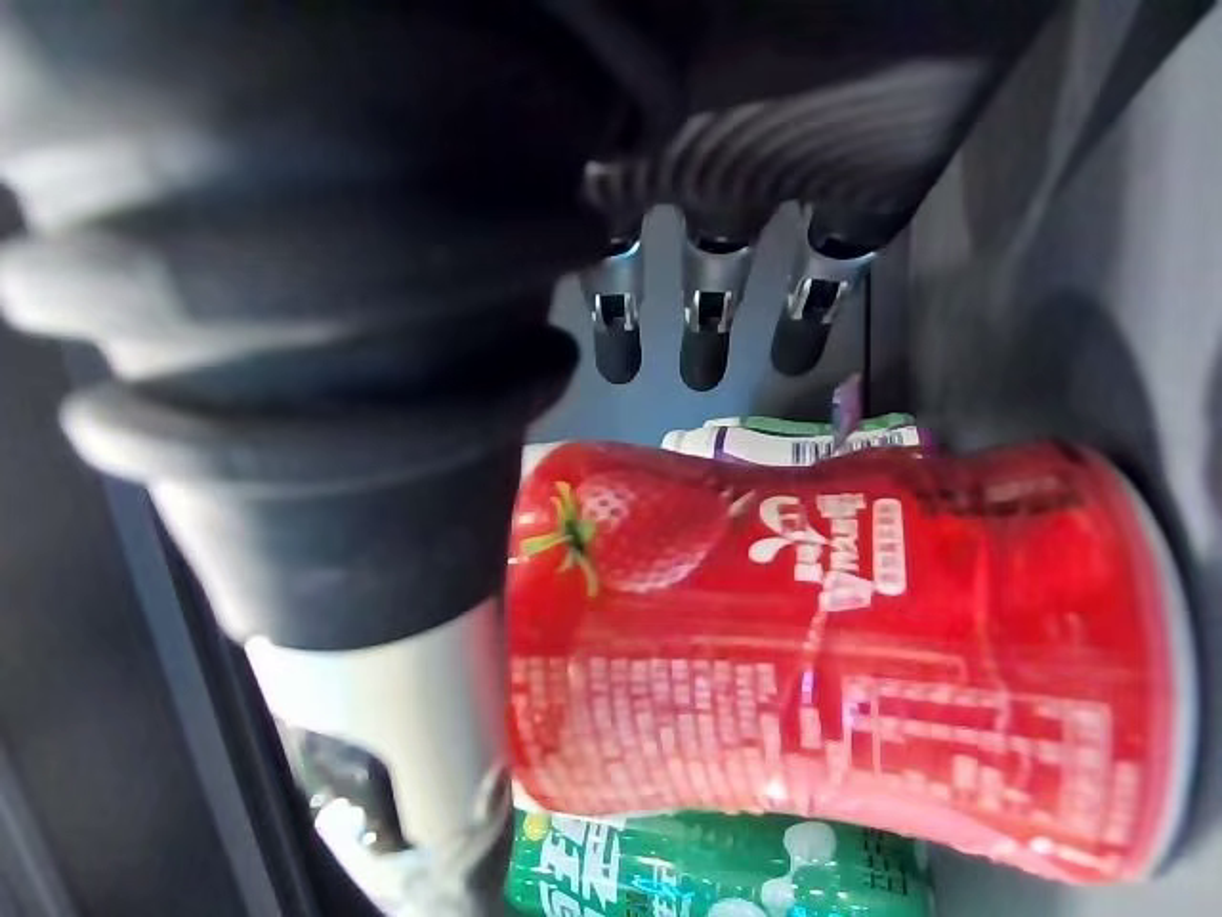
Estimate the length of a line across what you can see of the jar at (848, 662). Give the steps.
Physical size: about 5.7 cm
Opposite edges: (848, 453), (848, 822)
Size in the image = 822 - 453 = 369 px
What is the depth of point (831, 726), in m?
0.08
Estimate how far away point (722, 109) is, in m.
0.06
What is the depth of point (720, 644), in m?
0.08
